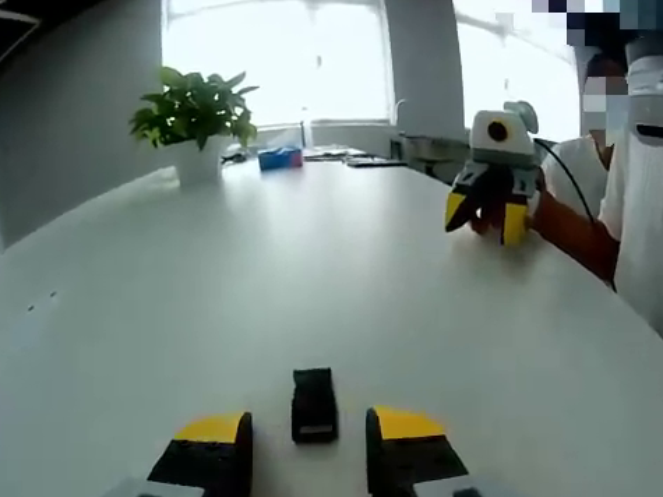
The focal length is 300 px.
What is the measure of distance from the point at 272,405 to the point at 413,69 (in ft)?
8.058

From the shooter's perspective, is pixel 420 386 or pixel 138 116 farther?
pixel 138 116

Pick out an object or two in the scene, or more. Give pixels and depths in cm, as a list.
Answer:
- white tabletop [119, 330]: 18.0 cm

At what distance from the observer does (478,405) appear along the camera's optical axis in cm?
12.3

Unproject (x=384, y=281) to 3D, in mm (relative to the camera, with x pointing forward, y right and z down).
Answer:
(242, 44, 27)

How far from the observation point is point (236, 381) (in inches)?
5.67

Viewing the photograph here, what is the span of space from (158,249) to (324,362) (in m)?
0.278

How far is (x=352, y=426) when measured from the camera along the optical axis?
11.9 centimetres

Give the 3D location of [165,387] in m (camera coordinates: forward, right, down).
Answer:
(0.136, -0.093, 0.078)

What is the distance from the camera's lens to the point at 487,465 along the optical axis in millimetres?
91

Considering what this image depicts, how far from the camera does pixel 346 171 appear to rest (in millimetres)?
767

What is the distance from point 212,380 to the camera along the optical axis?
0.472 ft

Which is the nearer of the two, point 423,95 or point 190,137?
point 190,137

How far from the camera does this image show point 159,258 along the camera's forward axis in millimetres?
300

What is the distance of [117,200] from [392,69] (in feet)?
6.771

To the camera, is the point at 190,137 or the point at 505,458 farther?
the point at 190,137

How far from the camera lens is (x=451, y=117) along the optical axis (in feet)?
6.995

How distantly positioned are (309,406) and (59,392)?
16.8cm
